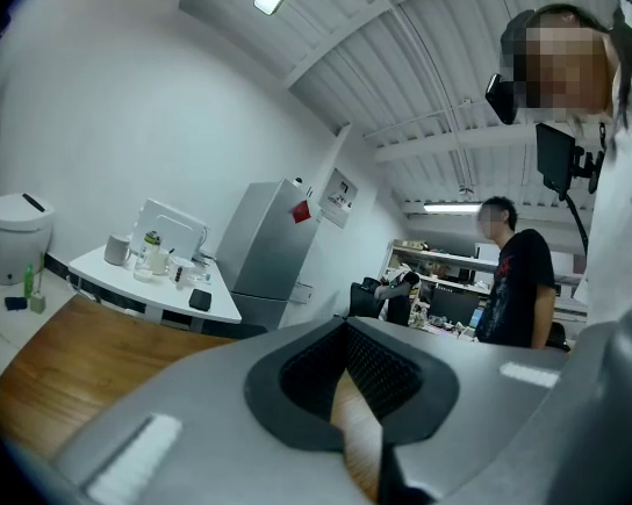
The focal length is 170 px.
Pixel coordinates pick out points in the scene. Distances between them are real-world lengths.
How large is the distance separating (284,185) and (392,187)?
2.64 m

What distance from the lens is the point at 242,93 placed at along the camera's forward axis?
4.312 ft

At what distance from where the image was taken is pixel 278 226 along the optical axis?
1.23m

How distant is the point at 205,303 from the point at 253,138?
1609mm

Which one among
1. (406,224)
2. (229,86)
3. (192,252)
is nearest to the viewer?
(192,252)

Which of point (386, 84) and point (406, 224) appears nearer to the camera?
point (386, 84)

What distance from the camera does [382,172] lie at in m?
2.45

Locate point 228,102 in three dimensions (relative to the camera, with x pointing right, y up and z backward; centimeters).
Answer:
(-89.5, 140.0, -127.3)

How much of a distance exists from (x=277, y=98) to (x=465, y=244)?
423.9 cm

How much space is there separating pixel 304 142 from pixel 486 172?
8.136ft

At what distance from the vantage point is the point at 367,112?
66.84 inches

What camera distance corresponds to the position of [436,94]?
1.06 meters

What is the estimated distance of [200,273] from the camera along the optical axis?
0.87 metres

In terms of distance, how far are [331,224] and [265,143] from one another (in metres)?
1.15

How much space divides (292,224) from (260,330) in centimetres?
80.1

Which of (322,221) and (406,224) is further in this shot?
(406,224)

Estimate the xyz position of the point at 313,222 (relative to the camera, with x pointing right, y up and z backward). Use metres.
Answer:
(-0.027, 0.253, -1.458)

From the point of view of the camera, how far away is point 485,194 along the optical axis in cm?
195.2

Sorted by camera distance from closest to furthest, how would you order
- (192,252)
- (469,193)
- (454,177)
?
(192,252) < (469,193) < (454,177)

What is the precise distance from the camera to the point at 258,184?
1403 millimetres

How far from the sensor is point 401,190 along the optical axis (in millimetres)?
3124

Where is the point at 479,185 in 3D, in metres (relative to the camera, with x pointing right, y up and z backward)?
(2.465, 0.991, -1.865)
